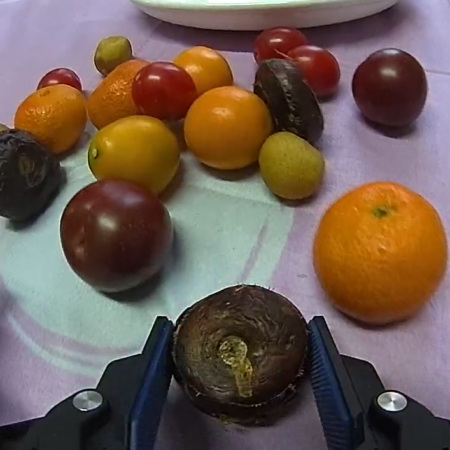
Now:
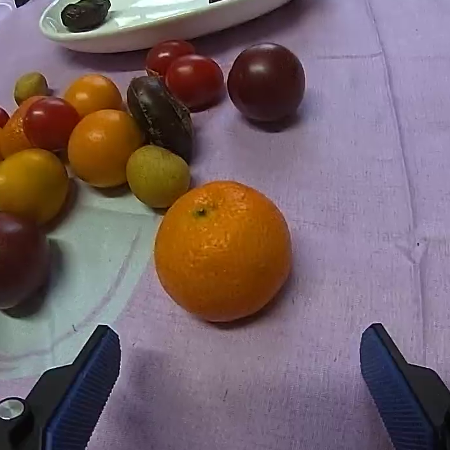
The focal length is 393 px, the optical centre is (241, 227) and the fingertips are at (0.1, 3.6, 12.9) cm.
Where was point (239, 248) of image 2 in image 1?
[423, 252]
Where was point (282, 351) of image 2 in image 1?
[428, 354]
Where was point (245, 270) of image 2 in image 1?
[422, 274]
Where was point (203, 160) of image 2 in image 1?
[331, 156]
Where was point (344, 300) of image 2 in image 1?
out of view
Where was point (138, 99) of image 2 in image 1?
[280, 82]
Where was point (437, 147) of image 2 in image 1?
out of view
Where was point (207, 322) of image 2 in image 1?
[353, 321]
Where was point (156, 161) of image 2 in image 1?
[299, 150]
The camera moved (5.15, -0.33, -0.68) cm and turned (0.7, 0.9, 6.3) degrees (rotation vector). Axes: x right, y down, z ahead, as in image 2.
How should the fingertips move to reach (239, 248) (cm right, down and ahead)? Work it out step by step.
Match in image 1: (423, 252)
Lens distortion: large, but it mostly cancels out here
Corrected for the turn = (423, 252) rotated by (-0.7, -0.9, -6.3) degrees = (418, 237)
Parallax in x = 418 - 239 = 179 px
Pixels from centre = 418 - 241 = 177 px
Depth = (focal length * move right - pixels from centre * move ahead) / parallax = (393 * 5.15 - 177 * (-0.68)) / 179 = (2023.95 - (-120.36)) / 179 = 2144.31 / 179 = 12.0 cm
Right of the camera = (x - centre x) * depth / focal length = (239 - 241) * 12.0 / 393 = -0.1 cm
Down from the camera = (y - centre y) * depth / focal length = (248 - 227) * 12.0 / 393 = 0.6 cm
Offset = (right, down, depth) - fingertips = (-0.1, 0.6, 12.0) - (0.1, 3.6, 12.9) = (-0.2, -3.0, -0.9) cm
Between the fingers? no
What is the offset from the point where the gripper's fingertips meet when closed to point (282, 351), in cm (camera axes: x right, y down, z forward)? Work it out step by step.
Match in image 1: (428, 354)
Lens distortion: too large to triangulate
Depth by eye: about 12.5 cm
Right of the camera: about 1.3 cm
Down from the camera: about 4.1 cm
Offset = (right, down, depth) - fingertips = (1.3, 4.1, 12.5) - (0.1, 3.6, 12.9) = (1.2, 0.5, -0.4) cm
Between the fingers? yes
